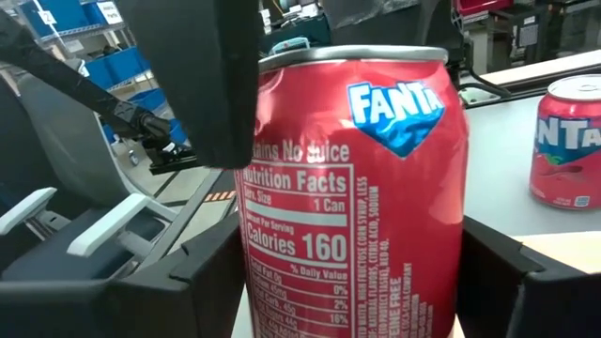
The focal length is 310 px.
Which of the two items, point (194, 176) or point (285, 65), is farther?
point (194, 176)

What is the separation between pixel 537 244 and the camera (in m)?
0.239

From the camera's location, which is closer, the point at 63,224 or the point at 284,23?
the point at 63,224

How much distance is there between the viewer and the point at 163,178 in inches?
110.65

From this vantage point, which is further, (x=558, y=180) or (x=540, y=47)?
(x=540, y=47)

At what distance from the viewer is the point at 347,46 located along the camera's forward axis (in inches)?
2.47

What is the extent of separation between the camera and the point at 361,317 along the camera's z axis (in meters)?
0.067

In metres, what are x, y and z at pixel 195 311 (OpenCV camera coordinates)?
(-0.022, 0.030, 0.063)

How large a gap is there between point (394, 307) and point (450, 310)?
0.021 metres

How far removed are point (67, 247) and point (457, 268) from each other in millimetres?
1361

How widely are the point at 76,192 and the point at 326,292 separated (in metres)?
1.497

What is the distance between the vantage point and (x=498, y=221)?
1.056 feet

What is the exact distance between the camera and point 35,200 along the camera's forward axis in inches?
46.99

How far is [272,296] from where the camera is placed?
7.4 centimetres

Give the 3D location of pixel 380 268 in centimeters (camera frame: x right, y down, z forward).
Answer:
(1.7, 2.1, 6.5)

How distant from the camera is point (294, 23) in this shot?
2.400 m

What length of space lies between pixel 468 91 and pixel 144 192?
3.379 ft

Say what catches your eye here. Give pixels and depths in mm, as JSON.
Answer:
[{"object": "red can", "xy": [352, 178], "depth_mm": 61}]
